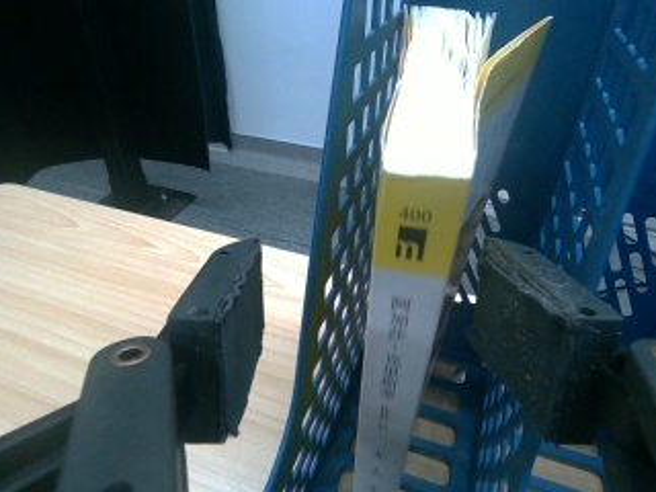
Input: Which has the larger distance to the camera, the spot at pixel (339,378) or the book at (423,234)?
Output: The spot at pixel (339,378).
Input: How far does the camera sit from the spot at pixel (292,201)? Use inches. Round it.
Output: 67 inches.
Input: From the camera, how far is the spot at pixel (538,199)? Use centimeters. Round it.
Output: 23 centimeters.
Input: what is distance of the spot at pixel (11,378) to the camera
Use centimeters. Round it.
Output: 30 centimeters.
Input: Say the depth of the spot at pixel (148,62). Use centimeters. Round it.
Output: 130 centimeters.
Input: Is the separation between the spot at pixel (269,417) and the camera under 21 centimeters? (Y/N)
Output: N.
